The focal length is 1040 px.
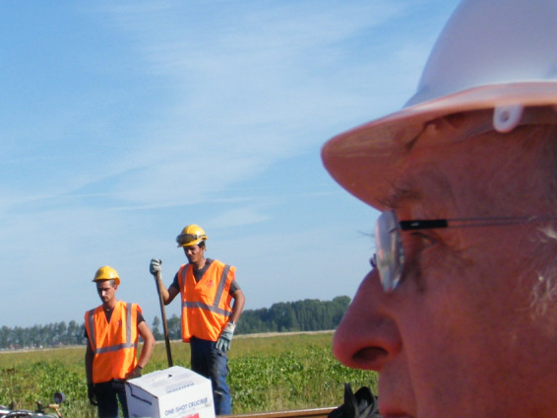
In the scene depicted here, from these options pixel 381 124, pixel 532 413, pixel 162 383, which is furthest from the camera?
pixel 162 383

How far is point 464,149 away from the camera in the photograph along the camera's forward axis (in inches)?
54.3

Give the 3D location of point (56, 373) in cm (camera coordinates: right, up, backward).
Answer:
(-827, -613, -3833)

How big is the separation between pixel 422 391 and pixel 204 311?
1096 cm

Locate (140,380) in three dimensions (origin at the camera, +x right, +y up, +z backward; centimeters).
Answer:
(-114, -141, -853)

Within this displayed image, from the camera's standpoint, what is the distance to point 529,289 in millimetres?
1263

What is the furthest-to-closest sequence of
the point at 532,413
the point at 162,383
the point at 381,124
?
the point at 162,383 → the point at 381,124 → the point at 532,413

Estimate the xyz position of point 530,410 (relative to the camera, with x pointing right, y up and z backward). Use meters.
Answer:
(0.29, -0.23, -1.25)

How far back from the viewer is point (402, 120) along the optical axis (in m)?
1.44

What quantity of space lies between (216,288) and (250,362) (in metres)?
22.8

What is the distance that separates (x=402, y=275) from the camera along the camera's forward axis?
141cm

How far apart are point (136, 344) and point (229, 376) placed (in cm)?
1812

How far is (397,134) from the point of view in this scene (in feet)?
5.17

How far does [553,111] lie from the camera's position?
4.21 feet

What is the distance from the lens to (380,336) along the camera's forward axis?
144 centimetres

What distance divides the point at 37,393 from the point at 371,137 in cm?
2768

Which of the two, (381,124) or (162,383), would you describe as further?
(162,383)

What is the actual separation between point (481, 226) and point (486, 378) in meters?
0.19

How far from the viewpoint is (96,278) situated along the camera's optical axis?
1174 centimetres

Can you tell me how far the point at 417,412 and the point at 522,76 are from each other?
0.44m

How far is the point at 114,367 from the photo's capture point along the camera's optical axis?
11.3 metres

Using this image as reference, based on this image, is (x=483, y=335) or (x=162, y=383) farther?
(x=162, y=383)

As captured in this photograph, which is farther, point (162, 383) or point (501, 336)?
point (162, 383)
